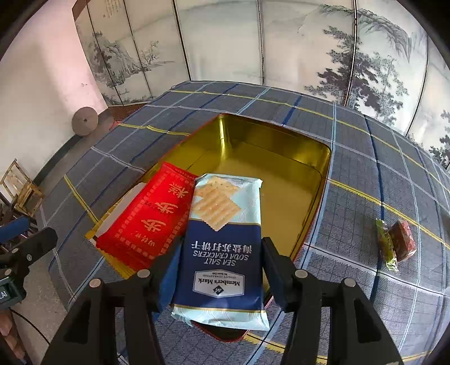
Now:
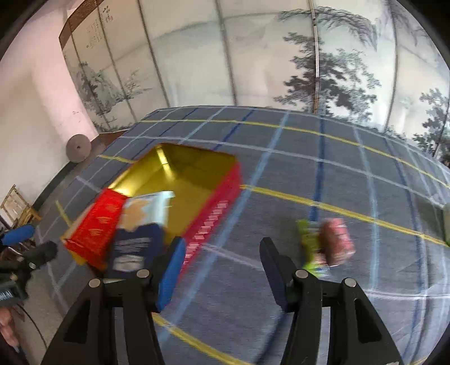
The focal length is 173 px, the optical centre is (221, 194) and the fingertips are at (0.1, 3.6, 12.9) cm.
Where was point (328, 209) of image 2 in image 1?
[390, 209]
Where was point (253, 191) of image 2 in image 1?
[332, 184]
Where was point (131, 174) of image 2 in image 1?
[186, 145]
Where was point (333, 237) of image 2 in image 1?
[406, 237]
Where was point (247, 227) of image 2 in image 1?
[335, 223]
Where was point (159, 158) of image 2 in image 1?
[220, 130]
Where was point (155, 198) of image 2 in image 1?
[249, 185]
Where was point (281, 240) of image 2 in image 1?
[363, 237]
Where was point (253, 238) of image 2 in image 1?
[343, 235]
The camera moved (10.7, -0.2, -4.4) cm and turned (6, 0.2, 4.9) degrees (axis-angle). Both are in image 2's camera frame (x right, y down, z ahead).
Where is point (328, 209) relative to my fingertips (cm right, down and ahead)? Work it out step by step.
Same point in image 1: (390, 209)
Lens distortion: too large to triangulate
Depth by eye ≈ 20.9 cm
Right of the camera ≈ 15.0 cm
Down from the camera ≈ 2.1 cm
Offset = (right, down, depth) - fingertips = (15.0, 2.1, 20.9) - (0.1, 3.6, 12.9) = (14.9, -1.5, 8.0) cm
Would the fingertips close on that exact spot? no
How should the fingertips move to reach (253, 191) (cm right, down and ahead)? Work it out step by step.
Same point in image 1: (332, 184)
Lens distortion: too large to triangulate
Depth by eye ≈ 25.5 cm
Right of the camera = (x - centre x) · depth / focal length = (253 - 221) · 25.5 / 173 = 4.7 cm
Down from the camera = (y - centre y) · depth / focal length = (191 - 194) · 25.5 / 173 = -0.4 cm
Offset = (right, down, depth) - fingertips = (4.7, -0.4, 25.5) - (0.1, 3.6, 12.9) = (4.6, -4.0, 12.6) cm
Would the fingertips close on that exact spot? no
